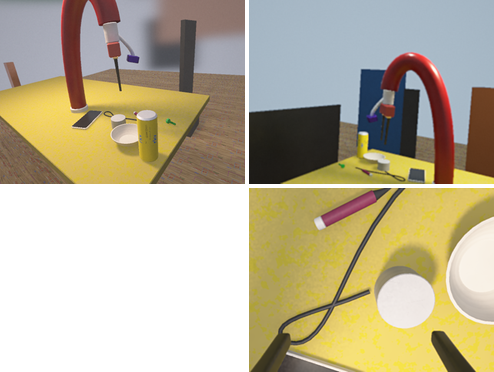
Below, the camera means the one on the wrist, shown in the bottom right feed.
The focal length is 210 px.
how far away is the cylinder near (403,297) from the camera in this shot ~211 millimetres
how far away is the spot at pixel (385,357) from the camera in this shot ~272 millimetres
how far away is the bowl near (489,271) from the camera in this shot ~248 millimetres
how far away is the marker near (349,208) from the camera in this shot ~211 millimetres
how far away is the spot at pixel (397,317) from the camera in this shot ~216 millimetres
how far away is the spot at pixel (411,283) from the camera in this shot ~208 millimetres
